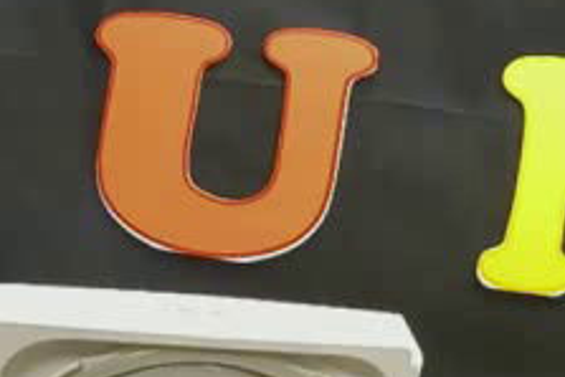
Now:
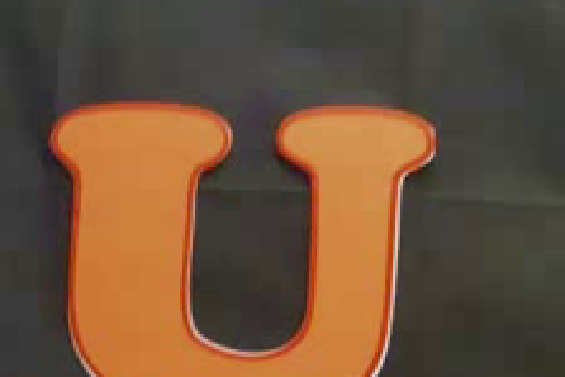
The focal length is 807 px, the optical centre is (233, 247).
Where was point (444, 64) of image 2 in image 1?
[391, 5]
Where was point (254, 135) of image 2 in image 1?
[247, 42]
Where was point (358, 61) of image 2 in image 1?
out of view
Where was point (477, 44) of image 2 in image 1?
out of view
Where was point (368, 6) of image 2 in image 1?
out of view
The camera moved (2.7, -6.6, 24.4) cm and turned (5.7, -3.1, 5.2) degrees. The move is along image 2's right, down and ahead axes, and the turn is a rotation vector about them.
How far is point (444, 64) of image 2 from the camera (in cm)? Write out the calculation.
In image 1: (391, 5)
Lens distortion: too large to triangulate
Estimated depth ≈ 61.7 cm
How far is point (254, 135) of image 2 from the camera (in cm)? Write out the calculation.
In image 1: (247, 42)
Lens distortion: too large to triangulate
Estimated depth ≈ 64.8 cm
